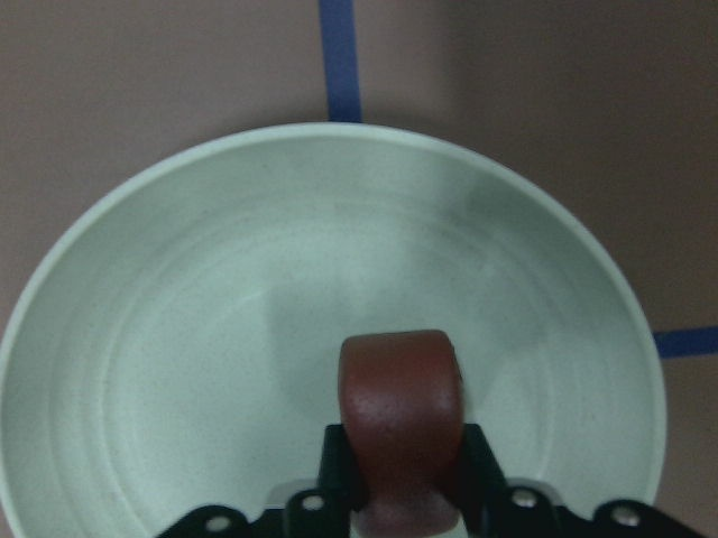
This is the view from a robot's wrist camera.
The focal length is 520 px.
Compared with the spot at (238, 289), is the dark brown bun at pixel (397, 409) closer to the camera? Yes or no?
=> Yes
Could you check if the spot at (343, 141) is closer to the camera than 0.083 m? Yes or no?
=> No
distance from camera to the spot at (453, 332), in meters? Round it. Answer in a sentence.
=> The z-distance from the camera to the spot at (453, 332) is 0.17 m.
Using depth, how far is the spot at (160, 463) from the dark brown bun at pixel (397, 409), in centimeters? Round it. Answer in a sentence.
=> Measured in 3D, the distance from the spot at (160, 463) to the dark brown bun at pixel (397, 409) is 9 cm.
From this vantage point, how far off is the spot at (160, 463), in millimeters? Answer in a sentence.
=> Seen from the camera, the spot at (160, 463) lies at a depth of 176 mm.
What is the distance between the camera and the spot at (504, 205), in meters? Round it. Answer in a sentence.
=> The z-distance from the camera to the spot at (504, 205) is 0.14 m.
